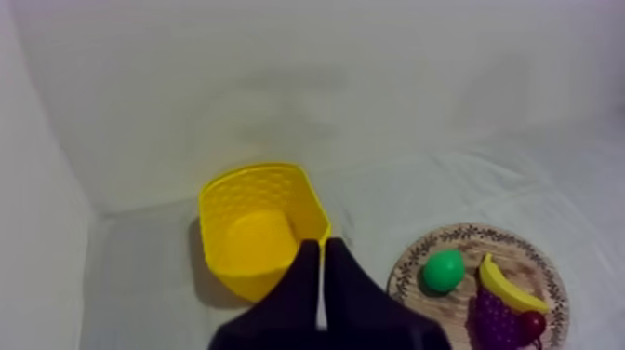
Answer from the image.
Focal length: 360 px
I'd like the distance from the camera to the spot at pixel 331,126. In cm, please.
73.5 centimetres from the camera.
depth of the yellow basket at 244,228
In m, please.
Roughly 0.678 metres from the viewpoint.
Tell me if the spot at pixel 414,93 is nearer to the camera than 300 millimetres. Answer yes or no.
no
